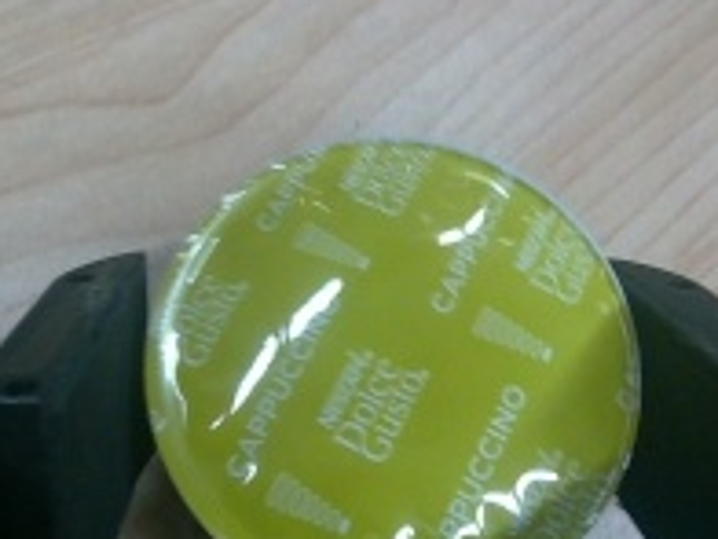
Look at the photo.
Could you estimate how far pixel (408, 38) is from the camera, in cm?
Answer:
Approximately 15.0 centimeters
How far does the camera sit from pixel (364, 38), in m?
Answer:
Approximately 0.148 meters
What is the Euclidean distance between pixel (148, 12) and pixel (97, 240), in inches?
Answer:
Approximately 1.8 inches
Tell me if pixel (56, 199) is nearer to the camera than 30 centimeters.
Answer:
Yes
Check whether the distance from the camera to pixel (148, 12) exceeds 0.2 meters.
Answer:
No
